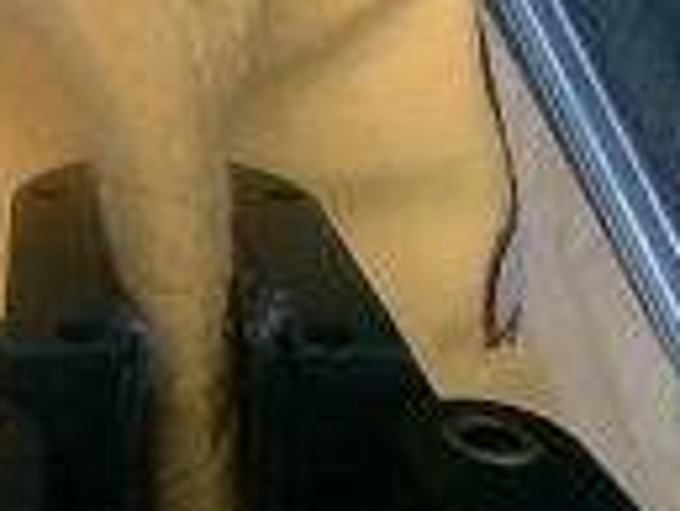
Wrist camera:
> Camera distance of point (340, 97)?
approx. 6.0 in
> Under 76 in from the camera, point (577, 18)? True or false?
true
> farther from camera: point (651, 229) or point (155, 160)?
point (651, 229)
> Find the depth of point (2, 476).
approx. 2.6 in
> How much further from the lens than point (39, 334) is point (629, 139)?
approx. 52.5 in
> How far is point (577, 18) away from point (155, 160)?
approx. 54.7 in
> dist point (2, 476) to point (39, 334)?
approx. 0.6 in
